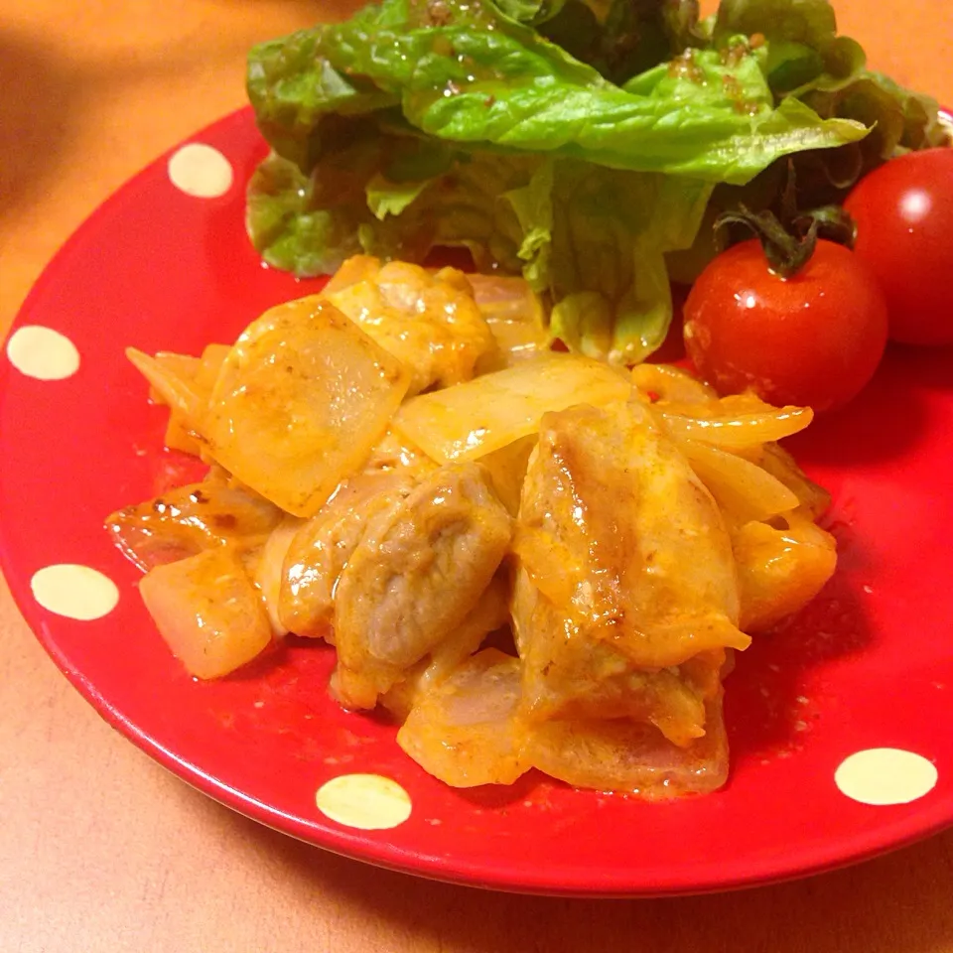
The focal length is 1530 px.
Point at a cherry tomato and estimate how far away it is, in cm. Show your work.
Position in the image: (786, 327)
Edges: (685, 319), (885, 333)
Span in pixels = √((885 - 685)² + (333 - 319)²) = 200 px
Actual span ≈ 3.3 cm
Distance from the camera = focal length × actual span / span in pixels = 1530 × 3.3 / 200 = 25.2 cm
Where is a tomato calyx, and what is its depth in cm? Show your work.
Position in the image: (792, 233)
Edges: (716, 231), (856, 234)
Span in pixels = √((856 - 716)² + (234 - 231)²) = 140 px
Actual span ≈ 2.3 cm
Distance from the camera = focal length × actual span / span in pixels = 1530 × 2.3 / 140 = 25.1 cm
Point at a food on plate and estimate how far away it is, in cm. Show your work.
Position in the image: (478, 529)
Edges: (171, 440), (796, 609)
Span in pixels = √((796 - 171)² + (609 - 440)²) = 647 px
Actual span ≈ 9.3 cm
Distance from the camera = focal length × actual span / span in pixels = 1530 × 9.3 / 647 = 22.0 cm
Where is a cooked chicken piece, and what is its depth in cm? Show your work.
Position in the image: (620, 575)
Edges: (600, 411), (638, 718)
Span in pixels = √((638 - 600)² + (718 - 411)²) = 309 px
Actual span ≈ 4.2 cm
Distance from the camera = focal length × actual span / span in pixels = 1530 × 4.2 / 309 = 20.8 cm
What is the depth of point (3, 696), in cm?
24.3
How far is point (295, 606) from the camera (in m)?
0.220
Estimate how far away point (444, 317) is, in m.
0.250
